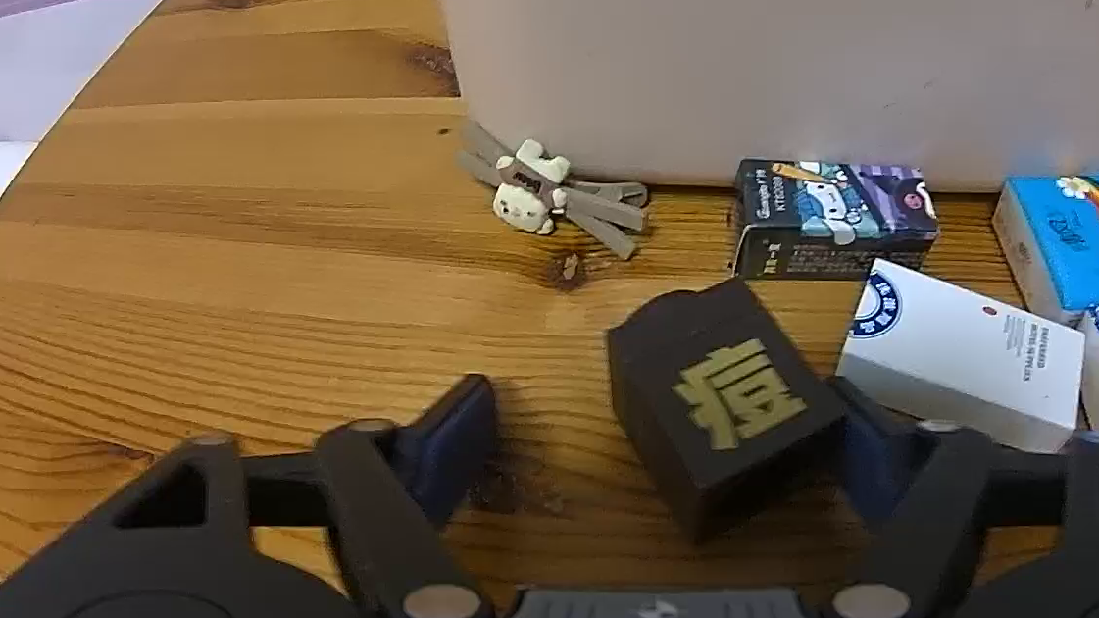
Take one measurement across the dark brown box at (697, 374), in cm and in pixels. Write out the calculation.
True size ≈ 4.6 cm
Edge pixels: (647, 303), (781, 492)
Size in pixels = √((781 - 647)² + (492 - 303)²) = 232 px
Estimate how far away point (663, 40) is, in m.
0.17
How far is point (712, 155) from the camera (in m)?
0.19
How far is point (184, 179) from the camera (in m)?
0.22
